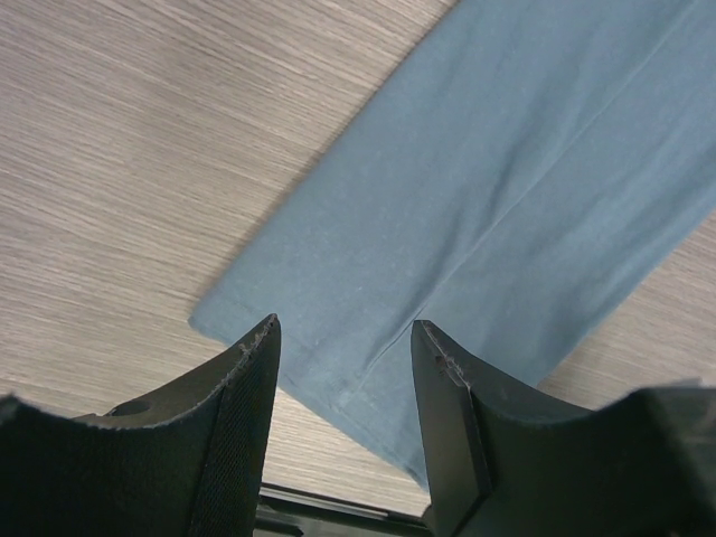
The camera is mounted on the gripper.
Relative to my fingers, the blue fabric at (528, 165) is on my right.
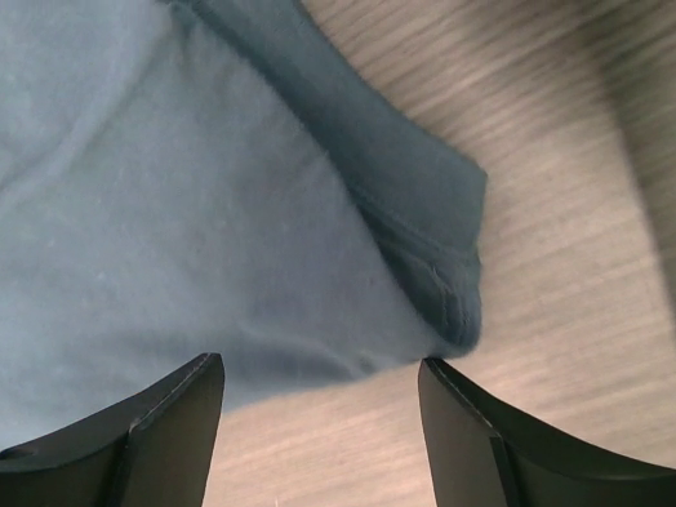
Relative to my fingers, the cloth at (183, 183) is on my left.
